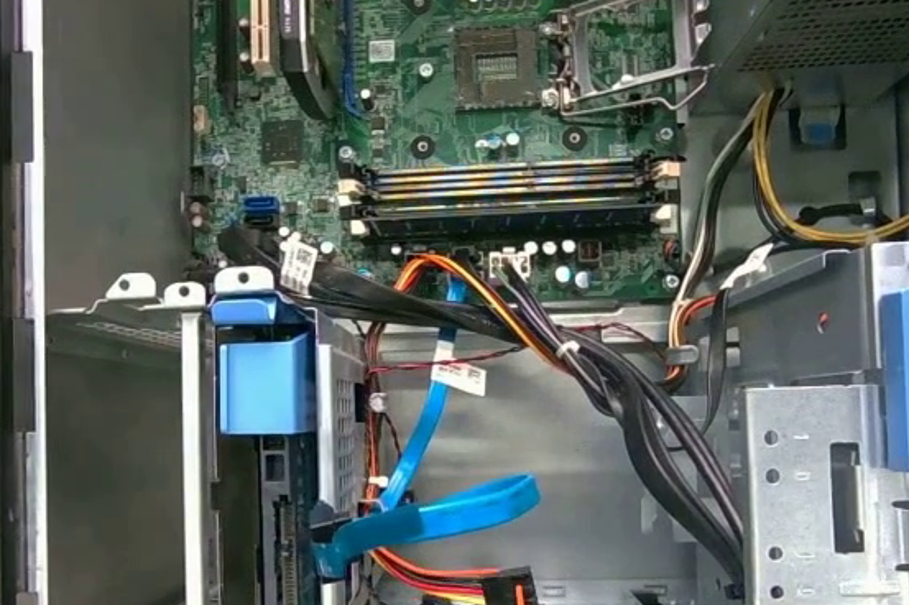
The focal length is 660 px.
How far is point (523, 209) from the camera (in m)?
0.291
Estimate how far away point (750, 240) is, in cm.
31.9
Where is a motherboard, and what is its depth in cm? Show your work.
Position in the image: (387, 127)
Opposite edges: (194, 147), (676, 147)
Apparent size = 676 - 194 = 482 px
True size ~ 24.1 cm
Distance from the camera = focal length * true size / apparent size = 660 * 24.1 / 482 = 33.0 cm
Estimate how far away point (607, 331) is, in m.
0.320
